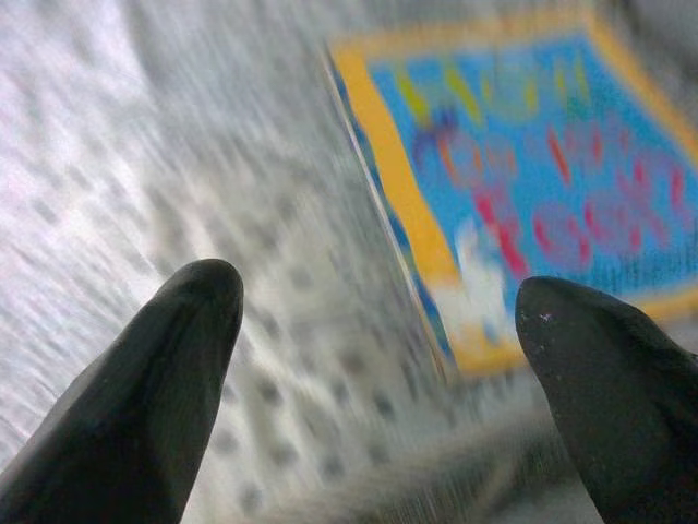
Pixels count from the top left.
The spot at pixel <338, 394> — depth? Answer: 15.1 centimetres
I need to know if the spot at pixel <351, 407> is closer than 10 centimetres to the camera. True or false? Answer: false
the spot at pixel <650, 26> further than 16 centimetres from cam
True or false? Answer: true
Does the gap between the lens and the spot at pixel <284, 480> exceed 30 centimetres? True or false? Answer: false
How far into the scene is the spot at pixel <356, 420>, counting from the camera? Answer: 14.7 centimetres
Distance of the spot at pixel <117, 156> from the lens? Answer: 19.9 centimetres
